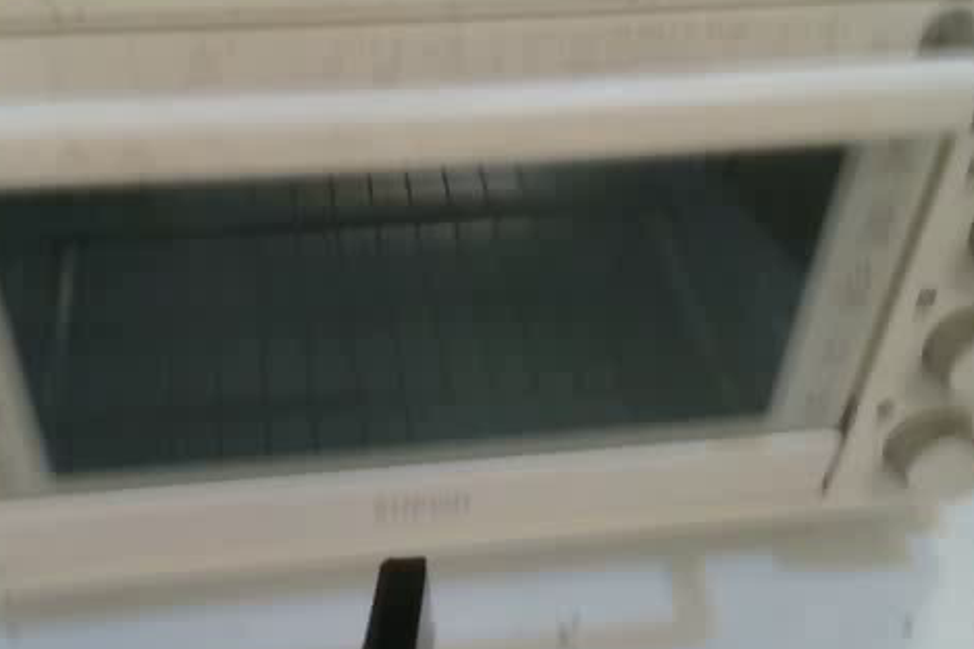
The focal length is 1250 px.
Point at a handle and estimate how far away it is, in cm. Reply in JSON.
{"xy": [413, 113], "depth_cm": 38.1}
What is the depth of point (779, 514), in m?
0.62
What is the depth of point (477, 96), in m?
0.38
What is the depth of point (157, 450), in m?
0.55
